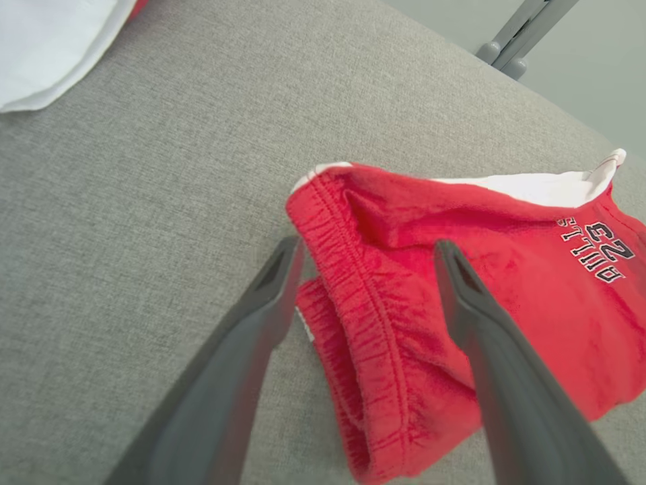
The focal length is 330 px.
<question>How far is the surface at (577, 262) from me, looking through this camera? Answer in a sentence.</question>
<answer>The distance from the camera to the surface at (577, 262) is 204 mm.</answer>
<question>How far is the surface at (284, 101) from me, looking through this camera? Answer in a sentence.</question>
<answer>The distance from the camera to the surface at (284, 101) is 202 mm.</answer>
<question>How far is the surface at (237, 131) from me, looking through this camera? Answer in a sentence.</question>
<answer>The distance from the camera to the surface at (237, 131) is 185 mm.</answer>
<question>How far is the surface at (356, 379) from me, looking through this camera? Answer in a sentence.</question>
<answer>The distance from the camera to the surface at (356, 379) is 141 mm.</answer>
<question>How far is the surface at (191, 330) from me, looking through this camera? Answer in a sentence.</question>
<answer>The distance from the camera to the surface at (191, 330) is 147 mm.</answer>
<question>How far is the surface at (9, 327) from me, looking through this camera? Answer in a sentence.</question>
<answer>The distance from the camera to the surface at (9, 327) is 132 mm.</answer>
